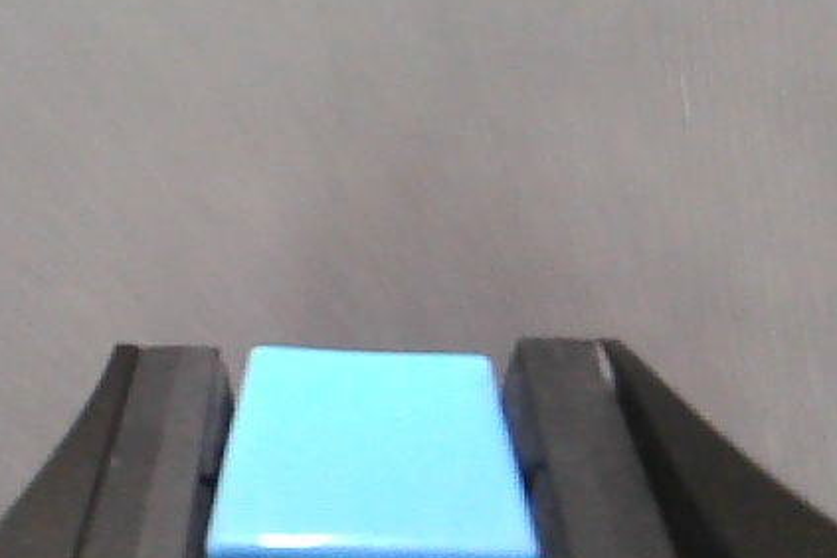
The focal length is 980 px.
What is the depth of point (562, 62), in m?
0.353
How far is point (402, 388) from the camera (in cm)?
10.2
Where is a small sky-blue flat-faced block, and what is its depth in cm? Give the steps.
Pixel: (371, 519)
Endpoints: (214, 502), (525, 502)
Span in pixels = 525 - 214 = 311 px
True span ≈ 2.7 cm
Distance from the camera = focal length · true span / span in pixels = 980 · 2.7 / 311 = 8.5 cm
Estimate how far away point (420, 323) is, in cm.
30.7
